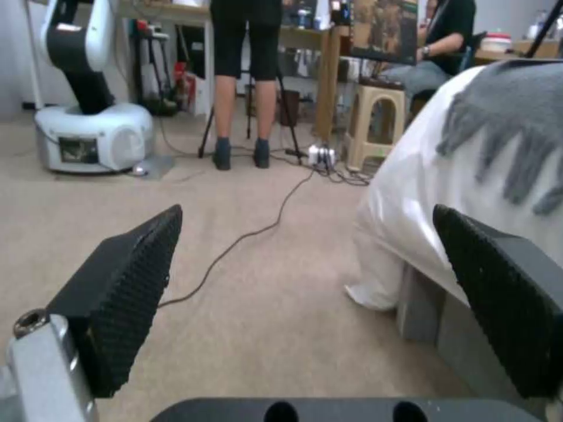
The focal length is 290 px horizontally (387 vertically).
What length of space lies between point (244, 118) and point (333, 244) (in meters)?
2.101

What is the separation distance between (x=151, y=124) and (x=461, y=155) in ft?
5.301

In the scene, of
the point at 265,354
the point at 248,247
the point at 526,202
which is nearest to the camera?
the point at 526,202

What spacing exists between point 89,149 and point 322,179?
49.80 inches

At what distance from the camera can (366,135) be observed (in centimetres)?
199.1

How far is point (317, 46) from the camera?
281.4 cm

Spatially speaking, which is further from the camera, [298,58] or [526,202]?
[298,58]

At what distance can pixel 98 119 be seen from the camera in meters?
1.435

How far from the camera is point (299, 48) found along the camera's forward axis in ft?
9.328

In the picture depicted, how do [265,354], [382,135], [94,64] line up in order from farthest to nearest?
[382,135] > [94,64] > [265,354]

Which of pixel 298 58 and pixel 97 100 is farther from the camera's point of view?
pixel 298 58

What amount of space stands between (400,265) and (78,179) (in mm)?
1508

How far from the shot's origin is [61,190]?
1311 mm

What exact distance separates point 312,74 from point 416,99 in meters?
1.170

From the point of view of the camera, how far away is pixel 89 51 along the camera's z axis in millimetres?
1342

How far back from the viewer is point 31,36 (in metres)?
1.929

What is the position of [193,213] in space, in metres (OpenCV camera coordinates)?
(-0.395, 0.010, 1.264)

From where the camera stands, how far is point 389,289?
2.628ft

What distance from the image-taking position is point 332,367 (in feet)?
2.278

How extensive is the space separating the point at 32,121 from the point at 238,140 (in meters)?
1.560

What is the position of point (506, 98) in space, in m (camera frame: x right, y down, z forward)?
(0.375, -0.140, 0.477)

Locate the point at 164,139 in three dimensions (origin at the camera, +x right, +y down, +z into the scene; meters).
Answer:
(-0.882, -0.392, 2.134)

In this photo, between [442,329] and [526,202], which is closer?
[526,202]
